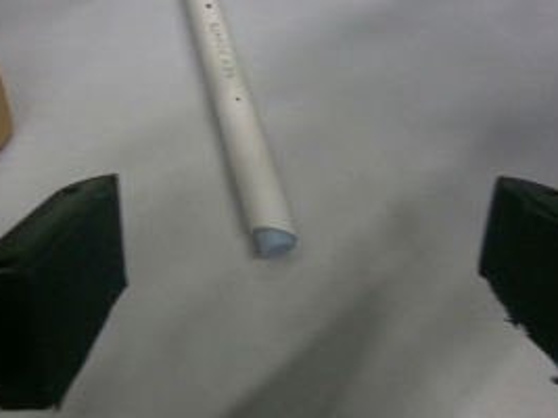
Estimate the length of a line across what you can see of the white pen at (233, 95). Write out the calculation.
Physical span ≈ 1.2 cm
Endpoints: (213, 102), (247, 91)
Span in pixels = √((247 − 213)² + (102 − 91)²) = 36 px
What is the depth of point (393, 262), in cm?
14.0
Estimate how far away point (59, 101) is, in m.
0.155
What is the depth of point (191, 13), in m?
0.175
